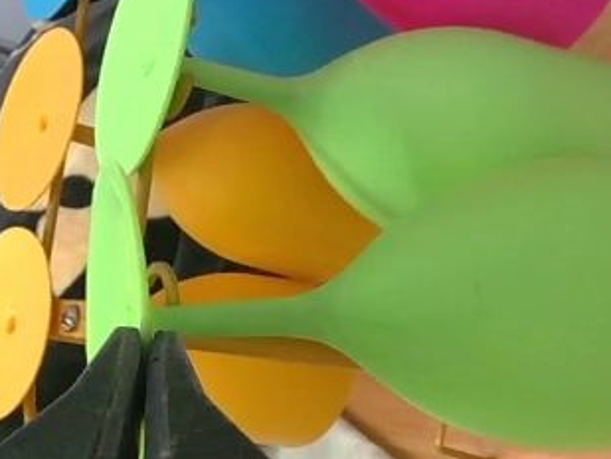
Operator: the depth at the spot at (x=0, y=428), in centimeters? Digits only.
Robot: 56.1
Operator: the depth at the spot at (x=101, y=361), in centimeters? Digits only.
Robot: 12.0
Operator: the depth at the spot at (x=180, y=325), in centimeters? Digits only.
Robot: 15.7
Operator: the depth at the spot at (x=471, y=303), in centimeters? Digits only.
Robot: 17.5
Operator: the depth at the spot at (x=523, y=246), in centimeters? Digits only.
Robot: 17.9
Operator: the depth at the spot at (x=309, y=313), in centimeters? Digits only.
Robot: 17.3
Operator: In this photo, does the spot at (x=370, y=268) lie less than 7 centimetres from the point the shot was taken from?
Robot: no
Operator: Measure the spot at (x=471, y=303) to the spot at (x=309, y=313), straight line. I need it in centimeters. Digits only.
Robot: 3.5
